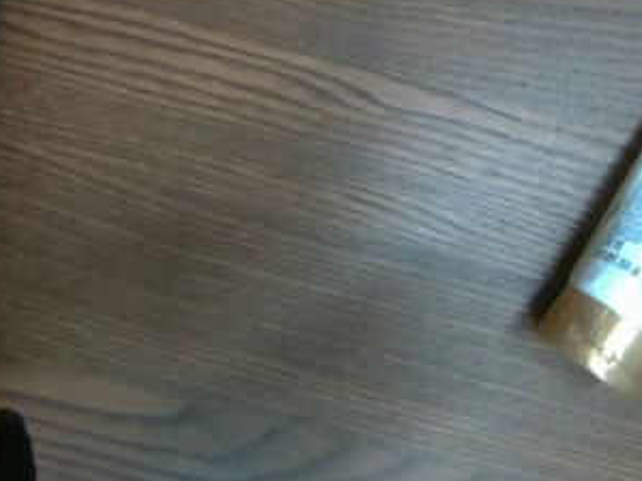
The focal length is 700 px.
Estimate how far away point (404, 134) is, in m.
0.313
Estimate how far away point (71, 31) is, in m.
0.307
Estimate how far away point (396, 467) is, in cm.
31.2
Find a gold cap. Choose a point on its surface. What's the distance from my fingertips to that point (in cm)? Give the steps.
Where the fingertips would meet: at (380, 451), depth ≈ 9.5 cm
Gold cap: at (587, 329), depth ≈ 27.7 cm
Forward = object depth − fingertip depth = 27.7 − 9.5 = 18.2 cm
Right of the fingertips ≈ 8.0 cm
Down from the fingertips ≈ 1.6 cm
Distance = √(forward² + right² + down²) = √(18.2² + 8.0² + 1.6²) = 19.9 cm
